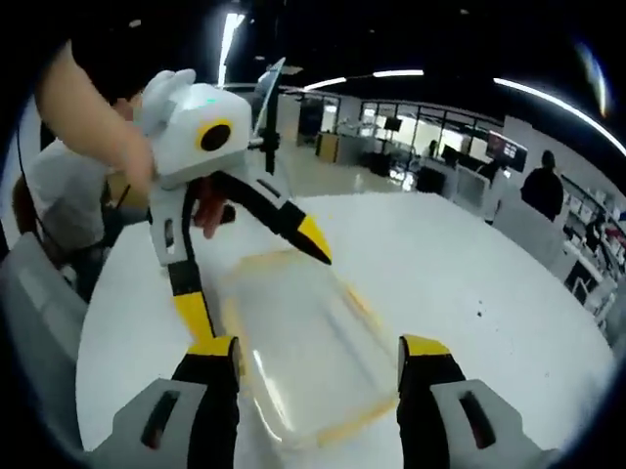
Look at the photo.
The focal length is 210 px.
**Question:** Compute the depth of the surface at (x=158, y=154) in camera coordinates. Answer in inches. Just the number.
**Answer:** 3.9

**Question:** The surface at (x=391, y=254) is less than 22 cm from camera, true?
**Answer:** no

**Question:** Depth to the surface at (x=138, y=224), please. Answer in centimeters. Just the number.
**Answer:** 36.5

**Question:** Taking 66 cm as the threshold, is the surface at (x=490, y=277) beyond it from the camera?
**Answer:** no

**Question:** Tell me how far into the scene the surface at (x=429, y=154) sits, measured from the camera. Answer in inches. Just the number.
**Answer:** 160.9

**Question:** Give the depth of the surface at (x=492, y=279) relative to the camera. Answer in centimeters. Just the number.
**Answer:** 33.4

